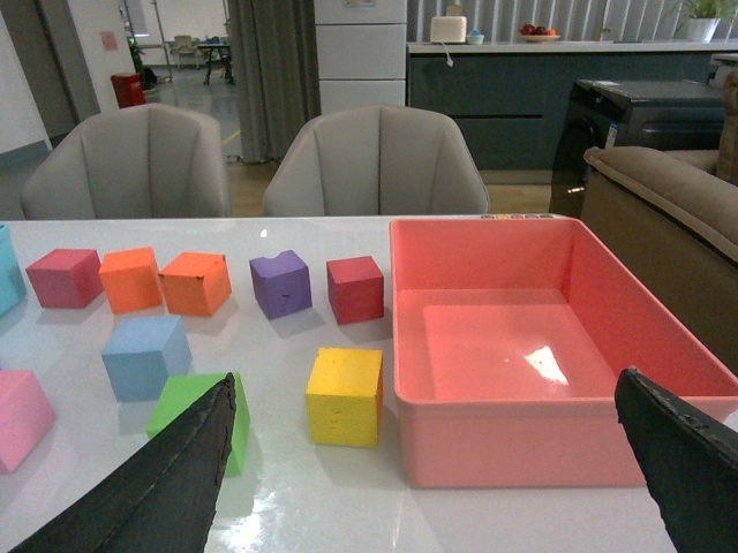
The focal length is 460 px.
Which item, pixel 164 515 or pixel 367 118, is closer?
pixel 164 515

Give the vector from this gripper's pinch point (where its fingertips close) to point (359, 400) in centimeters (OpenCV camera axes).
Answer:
(-1.6, 7.5, 27.6)

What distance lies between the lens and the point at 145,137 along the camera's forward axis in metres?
1.090

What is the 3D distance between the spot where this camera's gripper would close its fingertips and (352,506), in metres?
0.304

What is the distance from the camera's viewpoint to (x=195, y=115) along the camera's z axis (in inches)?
42.51

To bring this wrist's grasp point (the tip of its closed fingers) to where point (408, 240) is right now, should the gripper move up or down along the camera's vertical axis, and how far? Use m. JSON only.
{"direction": "up", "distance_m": 0.077}

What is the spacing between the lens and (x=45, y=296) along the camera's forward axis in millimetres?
608

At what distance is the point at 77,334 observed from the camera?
0.565m

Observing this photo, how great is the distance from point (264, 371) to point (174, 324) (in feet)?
0.347

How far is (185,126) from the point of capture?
106.6cm

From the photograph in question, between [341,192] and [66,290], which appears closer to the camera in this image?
[66,290]

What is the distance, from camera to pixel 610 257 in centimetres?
50.1

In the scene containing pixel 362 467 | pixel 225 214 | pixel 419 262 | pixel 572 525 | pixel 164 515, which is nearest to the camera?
pixel 164 515

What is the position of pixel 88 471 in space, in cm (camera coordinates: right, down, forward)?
(-24.1, 16.3, 39.0)

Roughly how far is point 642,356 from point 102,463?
502mm

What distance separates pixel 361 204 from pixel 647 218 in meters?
0.867

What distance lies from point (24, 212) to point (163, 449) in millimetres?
1266

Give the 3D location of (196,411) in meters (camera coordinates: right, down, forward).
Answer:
(-0.032, 0.024, 0.085)

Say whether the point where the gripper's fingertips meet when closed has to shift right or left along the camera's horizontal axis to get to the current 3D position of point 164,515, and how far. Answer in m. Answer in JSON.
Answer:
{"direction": "left", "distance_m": 0.040}

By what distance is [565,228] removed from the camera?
23.17 inches

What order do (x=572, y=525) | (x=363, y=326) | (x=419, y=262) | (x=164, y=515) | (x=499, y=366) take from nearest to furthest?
(x=164, y=515)
(x=572, y=525)
(x=499, y=366)
(x=363, y=326)
(x=419, y=262)

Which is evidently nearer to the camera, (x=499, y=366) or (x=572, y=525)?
(x=572, y=525)

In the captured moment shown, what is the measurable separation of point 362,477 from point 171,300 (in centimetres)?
34.8

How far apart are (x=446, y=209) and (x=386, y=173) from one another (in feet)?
0.548

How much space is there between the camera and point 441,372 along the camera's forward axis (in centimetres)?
49.2

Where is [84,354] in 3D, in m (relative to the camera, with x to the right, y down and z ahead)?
(-0.332, 0.084, 0.531)

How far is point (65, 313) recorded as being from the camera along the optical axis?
60.4 centimetres
